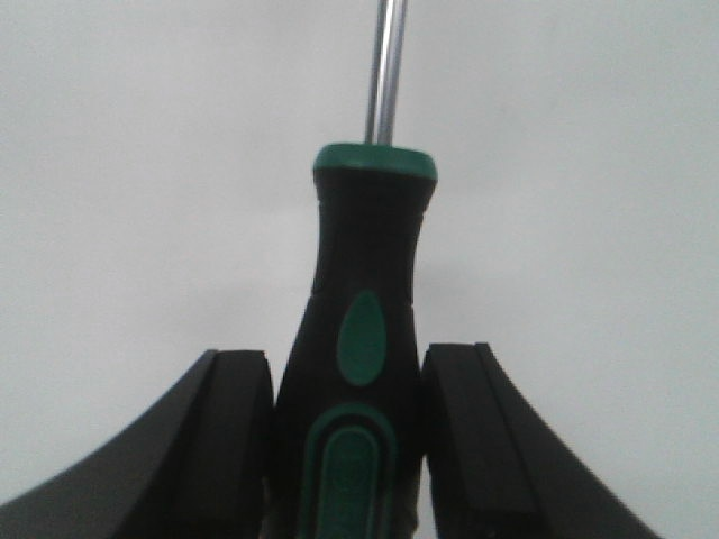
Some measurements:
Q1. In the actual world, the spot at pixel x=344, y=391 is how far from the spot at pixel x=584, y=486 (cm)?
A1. 4.2 cm

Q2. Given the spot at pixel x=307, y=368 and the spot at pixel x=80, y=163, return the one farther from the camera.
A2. the spot at pixel x=80, y=163

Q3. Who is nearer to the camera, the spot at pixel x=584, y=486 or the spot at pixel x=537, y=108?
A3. the spot at pixel x=584, y=486

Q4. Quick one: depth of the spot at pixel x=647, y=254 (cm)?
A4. 22.5 cm

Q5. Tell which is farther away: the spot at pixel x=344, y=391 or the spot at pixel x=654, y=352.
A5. the spot at pixel x=654, y=352

